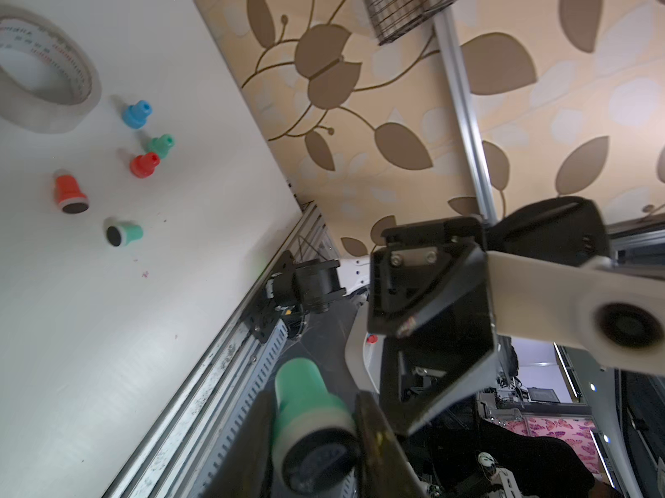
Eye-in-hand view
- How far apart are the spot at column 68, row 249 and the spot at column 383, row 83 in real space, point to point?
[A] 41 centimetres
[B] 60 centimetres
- B
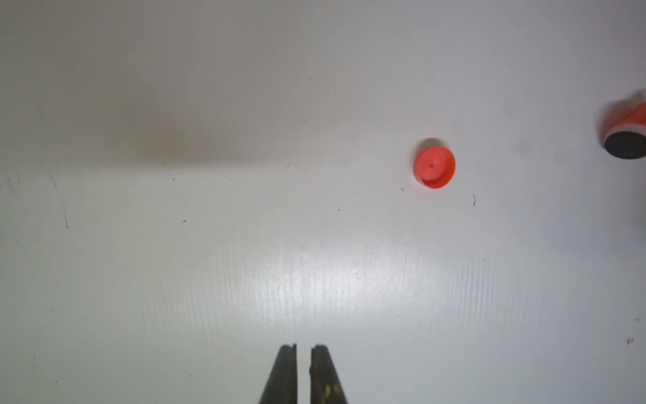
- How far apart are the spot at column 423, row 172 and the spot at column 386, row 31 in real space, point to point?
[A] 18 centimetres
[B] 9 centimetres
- B
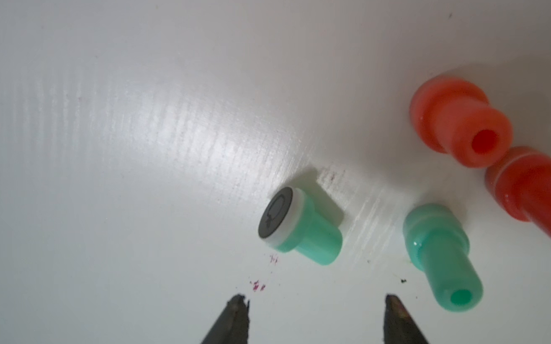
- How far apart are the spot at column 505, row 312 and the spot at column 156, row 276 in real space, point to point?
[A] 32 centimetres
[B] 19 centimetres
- B
